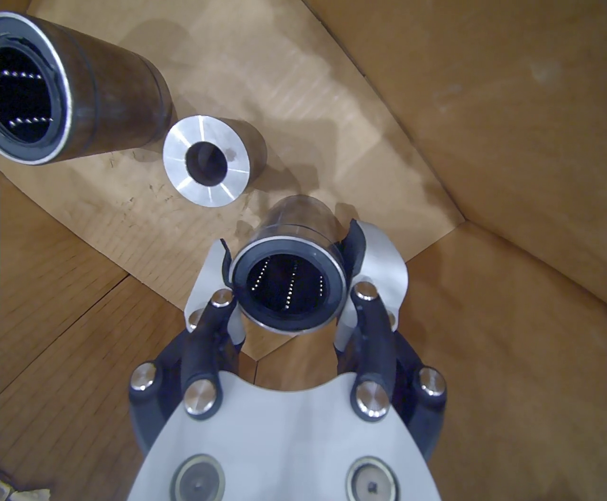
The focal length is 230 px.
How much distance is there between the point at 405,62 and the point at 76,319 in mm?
220

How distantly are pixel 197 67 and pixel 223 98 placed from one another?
0.020 meters

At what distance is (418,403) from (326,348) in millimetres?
109

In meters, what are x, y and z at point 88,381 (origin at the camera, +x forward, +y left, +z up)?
(0.119, 0.119, -0.080)

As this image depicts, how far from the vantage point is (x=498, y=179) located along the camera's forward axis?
8.3 cm

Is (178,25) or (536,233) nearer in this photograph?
(536,233)

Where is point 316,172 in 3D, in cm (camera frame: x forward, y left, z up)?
(14.0, -1.2, 4.2)

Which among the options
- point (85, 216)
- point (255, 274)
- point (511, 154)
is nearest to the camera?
point (511, 154)

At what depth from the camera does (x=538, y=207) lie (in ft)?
0.237

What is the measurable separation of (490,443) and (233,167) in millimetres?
142

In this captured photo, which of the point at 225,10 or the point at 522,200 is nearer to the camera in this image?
the point at 522,200

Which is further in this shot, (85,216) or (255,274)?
(85,216)

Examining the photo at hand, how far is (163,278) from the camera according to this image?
0.180 metres

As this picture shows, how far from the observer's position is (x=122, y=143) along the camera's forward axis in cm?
10.5

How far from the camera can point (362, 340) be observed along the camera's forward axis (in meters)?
0.071

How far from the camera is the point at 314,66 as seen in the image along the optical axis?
0.381 feet

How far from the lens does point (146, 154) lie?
0.459 feet

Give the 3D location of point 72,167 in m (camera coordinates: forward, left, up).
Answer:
(0.144, 0.152, 0.050)

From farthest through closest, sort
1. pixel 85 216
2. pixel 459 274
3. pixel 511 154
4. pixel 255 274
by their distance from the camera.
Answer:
pixel 85 216 → pixel 459 274 → pixel 255 274 → pixel 511 154

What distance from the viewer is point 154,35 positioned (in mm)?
112

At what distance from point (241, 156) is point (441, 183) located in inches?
4.81

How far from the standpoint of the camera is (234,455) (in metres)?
0.047

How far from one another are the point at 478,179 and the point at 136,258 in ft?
0.735
